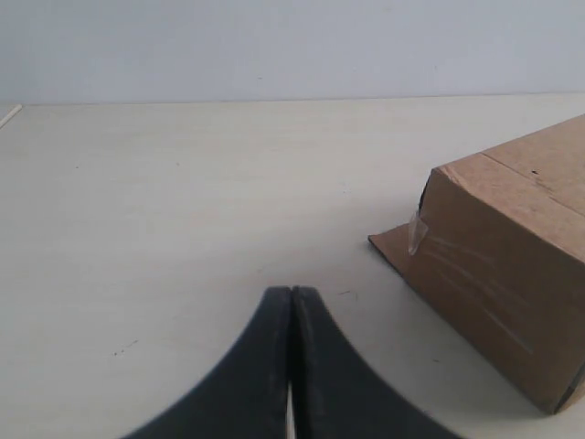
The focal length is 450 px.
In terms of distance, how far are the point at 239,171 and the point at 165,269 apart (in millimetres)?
160

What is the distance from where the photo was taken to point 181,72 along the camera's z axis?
626mm

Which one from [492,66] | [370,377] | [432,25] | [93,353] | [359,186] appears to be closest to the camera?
[370,377]

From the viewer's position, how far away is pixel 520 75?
0.671m

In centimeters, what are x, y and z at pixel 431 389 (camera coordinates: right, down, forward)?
(8.8, 11.9, 28.4)

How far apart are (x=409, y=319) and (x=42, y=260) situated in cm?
30.2

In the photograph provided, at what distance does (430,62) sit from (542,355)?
48.3 centimetres

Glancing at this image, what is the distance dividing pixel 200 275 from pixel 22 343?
0.423 feet

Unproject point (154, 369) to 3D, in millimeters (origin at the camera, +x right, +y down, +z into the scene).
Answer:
(-89, 111, 296)

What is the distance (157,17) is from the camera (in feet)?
1.892

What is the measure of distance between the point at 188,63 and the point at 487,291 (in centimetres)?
49.1

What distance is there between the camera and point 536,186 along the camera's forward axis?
28.7cm

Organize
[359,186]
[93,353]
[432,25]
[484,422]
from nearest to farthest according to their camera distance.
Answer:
[484,422] < [93,353] < [359,186] < [432,25]

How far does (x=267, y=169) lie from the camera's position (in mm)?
501

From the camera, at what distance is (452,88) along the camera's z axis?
67.5 cm

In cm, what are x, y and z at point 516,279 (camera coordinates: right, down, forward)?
(13.1, 4.6, 26.3)

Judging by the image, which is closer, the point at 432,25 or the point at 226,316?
the point at 226,316

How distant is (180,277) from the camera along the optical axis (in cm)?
36.4

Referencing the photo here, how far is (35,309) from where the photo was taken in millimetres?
338

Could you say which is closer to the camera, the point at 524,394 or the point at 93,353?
the point at 524,394

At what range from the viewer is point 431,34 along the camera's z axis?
621 mm

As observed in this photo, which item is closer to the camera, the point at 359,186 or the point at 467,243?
the point at 467,243

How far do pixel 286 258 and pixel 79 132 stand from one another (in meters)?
0.355
